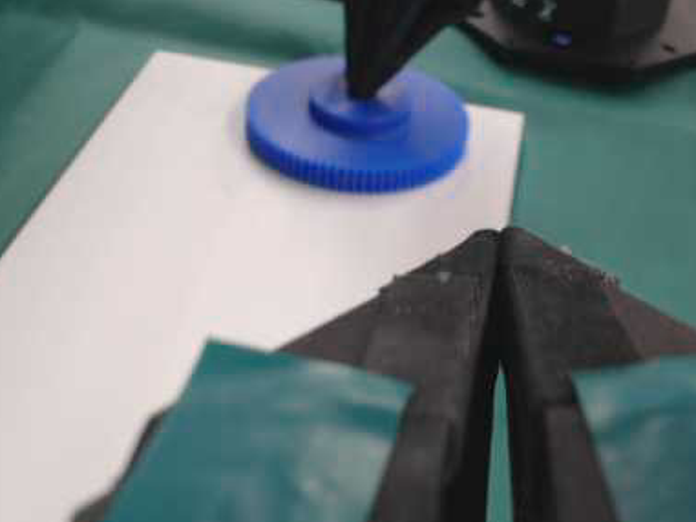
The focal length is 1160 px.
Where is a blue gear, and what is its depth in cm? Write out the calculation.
Location: (393, 141)
Opposite edges: (246, 108), (464, 145)
Size in the image = √((464 − 246)² + (145 − 108)²) = 221 px
Physical size ≈ 11.6 cm
Distance from the camera = focal length × physical size / size in the image = 1160 × 11.6 / 221 = 60.9 cm
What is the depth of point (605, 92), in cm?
70.9
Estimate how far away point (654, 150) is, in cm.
66.3
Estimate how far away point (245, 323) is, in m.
0.501
